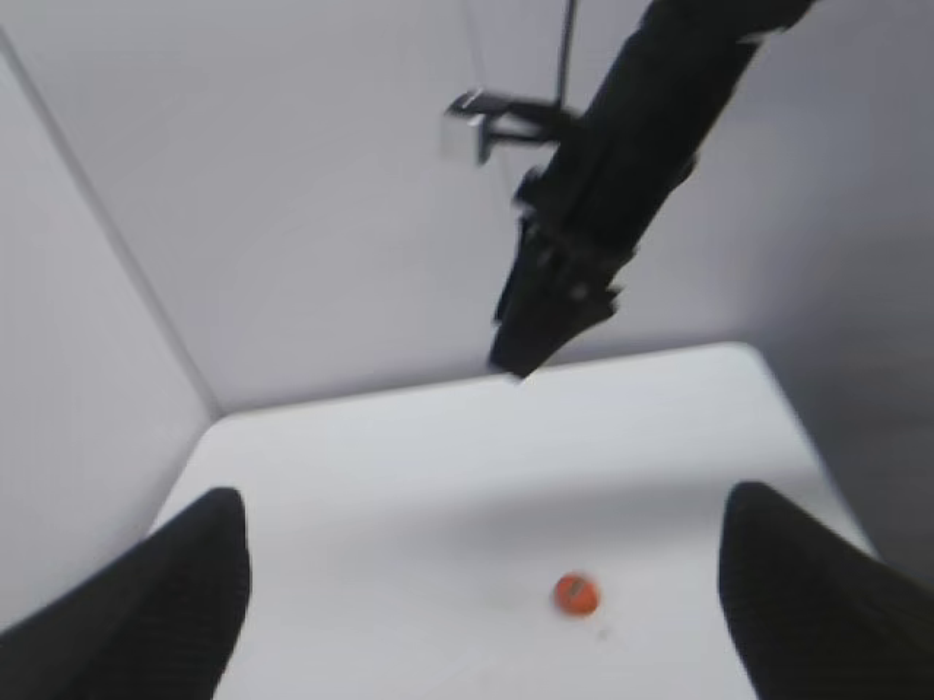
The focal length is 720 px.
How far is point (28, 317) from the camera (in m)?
0.603
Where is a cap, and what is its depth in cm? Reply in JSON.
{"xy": [577, 592], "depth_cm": 48.9}
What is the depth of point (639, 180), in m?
0.347
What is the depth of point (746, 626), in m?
0.099
